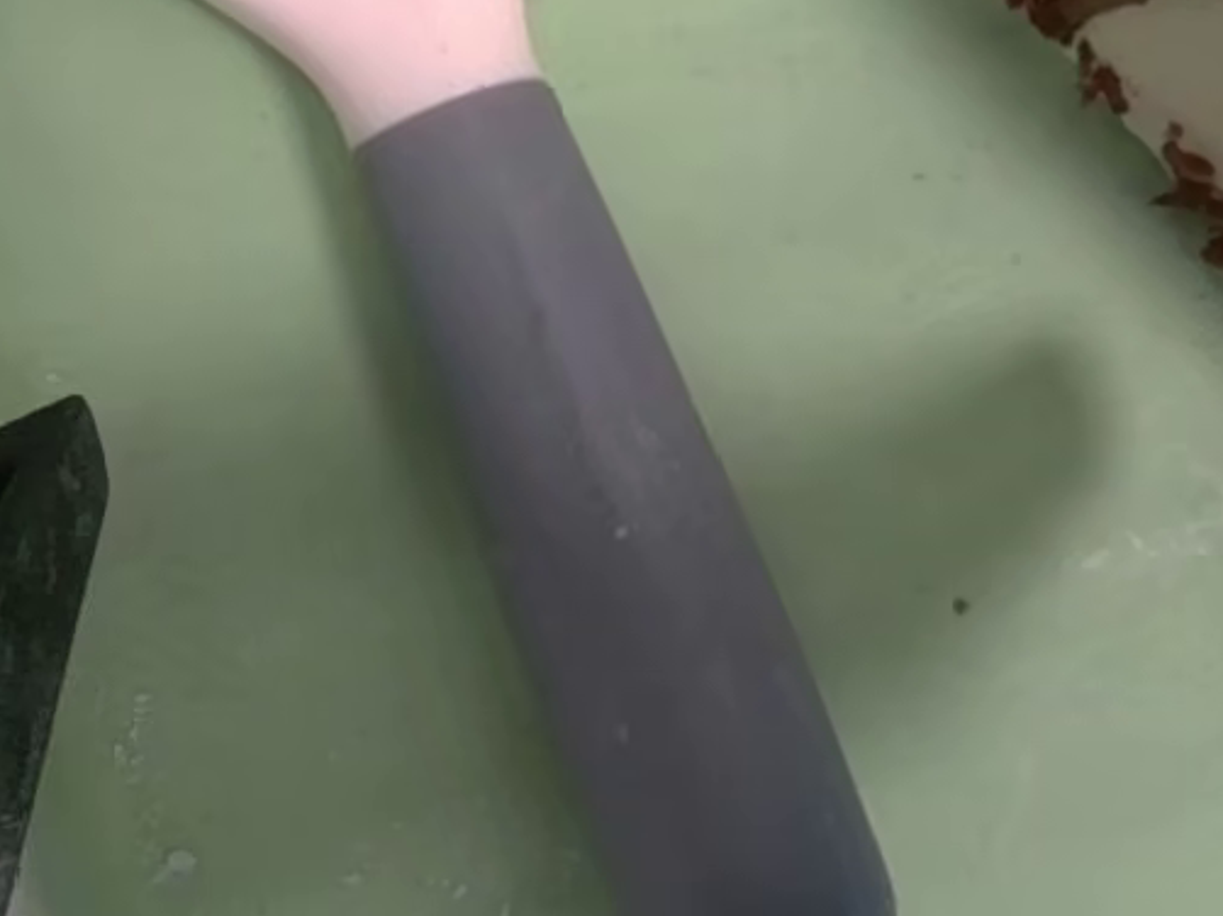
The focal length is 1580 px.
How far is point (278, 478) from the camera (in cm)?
14.4
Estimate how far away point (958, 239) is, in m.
0.144
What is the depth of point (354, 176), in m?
0.140
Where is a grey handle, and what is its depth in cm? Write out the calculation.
Location: (632, 578)
Endpoints: (512, 616), (749, 532)
Apparent size = √((749 - 512)² + (616 - 532)²) = 251 px
Real size ≈ 2.1 cm
Distance from the camera = focal length × real size / apparent size = 1580 × 2.1 / 251 = 13.2 cm
